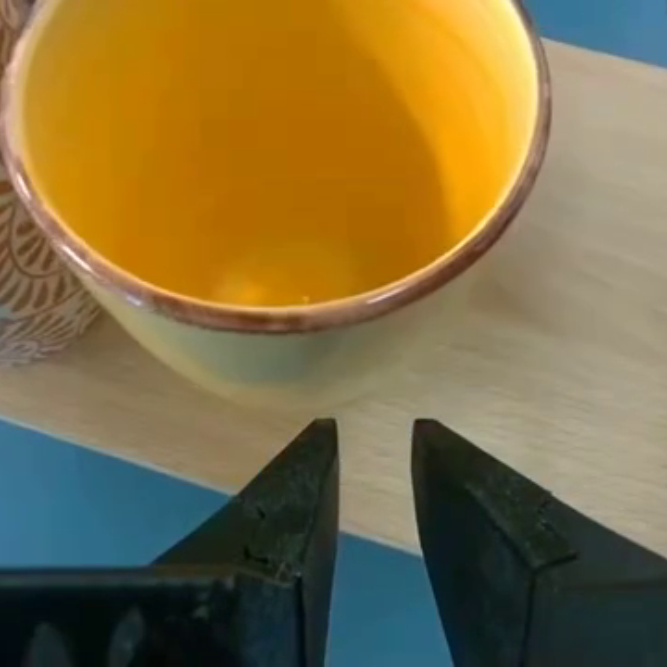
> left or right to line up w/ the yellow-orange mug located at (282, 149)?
left
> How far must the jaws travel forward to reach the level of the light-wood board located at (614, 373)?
0.074 metres
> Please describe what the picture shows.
The picture shows a yellow-orange cup with a brown rim on a light wooden board over a blue surface, with a patterned object at the left edge and two dark gripper jaws in the foreground.
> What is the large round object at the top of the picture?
It is a yellow-orange cup with a brown rim.
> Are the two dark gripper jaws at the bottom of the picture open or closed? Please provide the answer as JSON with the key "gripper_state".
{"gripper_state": "open"}
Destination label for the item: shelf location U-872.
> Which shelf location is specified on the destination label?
The specified shelf location is U-872.
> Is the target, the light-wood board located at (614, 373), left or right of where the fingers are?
right
